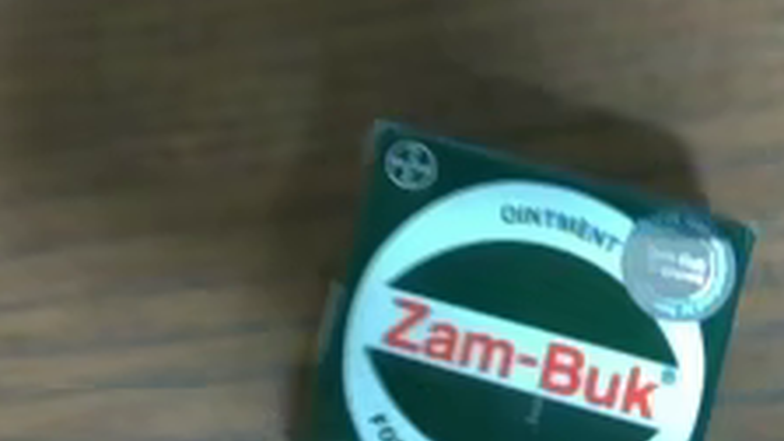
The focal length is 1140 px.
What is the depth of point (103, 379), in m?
0.21
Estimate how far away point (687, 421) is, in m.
0.17
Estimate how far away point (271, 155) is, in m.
0.21
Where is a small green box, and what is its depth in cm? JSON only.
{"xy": [516, 372], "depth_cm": 17.6}
